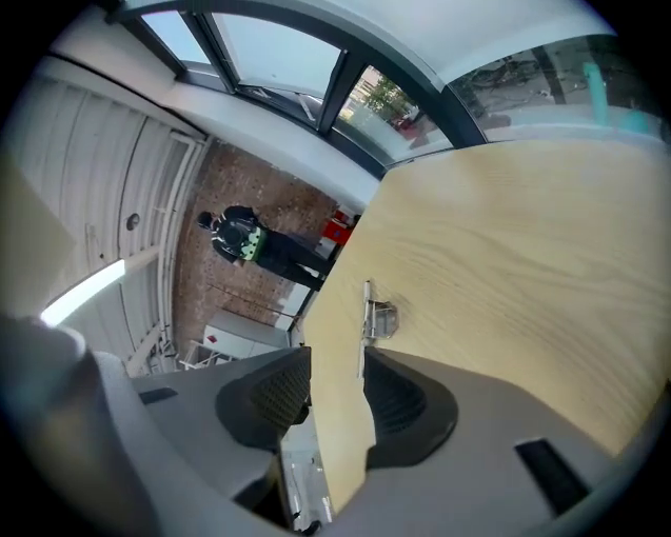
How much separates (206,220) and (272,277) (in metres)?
1.473

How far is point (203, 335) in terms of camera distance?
277.2cm

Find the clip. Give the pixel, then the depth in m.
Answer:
(377, 315), 0.238 m

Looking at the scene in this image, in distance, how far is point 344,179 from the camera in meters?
1.274

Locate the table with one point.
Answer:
(527, 263)

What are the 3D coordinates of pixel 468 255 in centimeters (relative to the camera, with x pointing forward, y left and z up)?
(15.5, -15.6, 1.5)

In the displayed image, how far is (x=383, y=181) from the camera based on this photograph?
1.464 ft

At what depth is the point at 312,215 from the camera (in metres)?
2.393

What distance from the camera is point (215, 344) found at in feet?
7.310

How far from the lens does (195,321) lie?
2.612 metres

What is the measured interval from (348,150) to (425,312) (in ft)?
4.696

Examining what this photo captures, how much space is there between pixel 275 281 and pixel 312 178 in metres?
1.806

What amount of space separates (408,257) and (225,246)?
1459 millimetres

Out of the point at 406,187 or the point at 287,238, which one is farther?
the point at 287,238

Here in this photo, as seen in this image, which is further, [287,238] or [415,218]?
[287,238]

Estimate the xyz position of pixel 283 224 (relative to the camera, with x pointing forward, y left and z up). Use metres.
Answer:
(2.360, 0.799, 0.676)

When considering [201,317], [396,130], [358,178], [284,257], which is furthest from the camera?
[201,317]

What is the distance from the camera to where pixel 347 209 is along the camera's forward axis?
7.768ft

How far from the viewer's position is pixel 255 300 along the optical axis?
2742 mm
